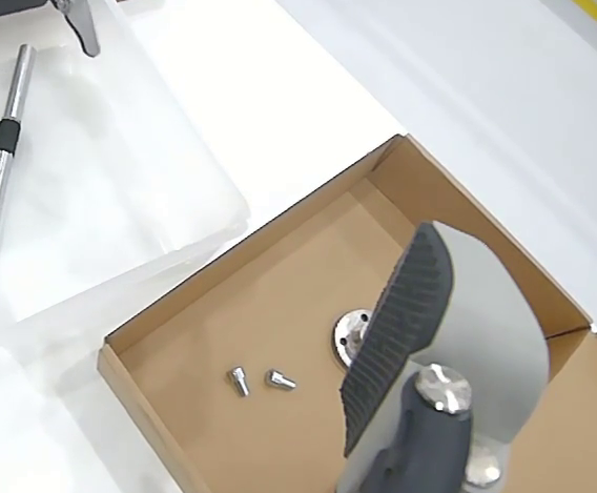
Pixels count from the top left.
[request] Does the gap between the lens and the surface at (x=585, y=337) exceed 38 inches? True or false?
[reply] false
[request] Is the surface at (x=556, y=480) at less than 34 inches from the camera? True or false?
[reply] true
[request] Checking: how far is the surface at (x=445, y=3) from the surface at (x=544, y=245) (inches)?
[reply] 31.9 inches
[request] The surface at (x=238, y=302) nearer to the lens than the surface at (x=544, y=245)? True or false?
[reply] true
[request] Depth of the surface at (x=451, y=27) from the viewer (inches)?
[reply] 64.4 inches
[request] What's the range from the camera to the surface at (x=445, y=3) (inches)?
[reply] 65.7 inches
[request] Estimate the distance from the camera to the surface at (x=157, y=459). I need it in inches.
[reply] 13.6 inches
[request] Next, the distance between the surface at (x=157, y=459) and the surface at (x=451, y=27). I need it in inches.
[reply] 64.0 inches
